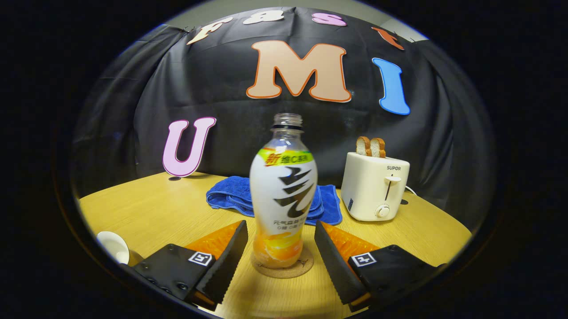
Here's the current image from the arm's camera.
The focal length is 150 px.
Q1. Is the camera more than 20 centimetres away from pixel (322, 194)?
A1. Yes

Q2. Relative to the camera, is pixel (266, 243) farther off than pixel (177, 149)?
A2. No

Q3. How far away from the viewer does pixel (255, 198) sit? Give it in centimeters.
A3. Approximately 10.6 centimetres

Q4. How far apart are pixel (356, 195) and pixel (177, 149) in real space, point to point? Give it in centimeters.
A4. Approximately 71.0 centimetres

